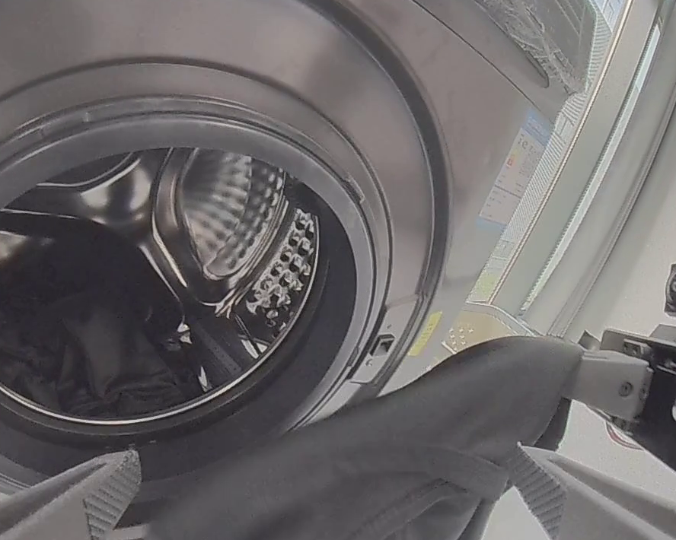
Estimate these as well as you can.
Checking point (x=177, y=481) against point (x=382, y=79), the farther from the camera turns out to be point (x=177, y=481).
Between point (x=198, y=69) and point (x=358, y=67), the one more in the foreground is point (x=198, y=69).
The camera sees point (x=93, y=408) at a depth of 35.3 cm.
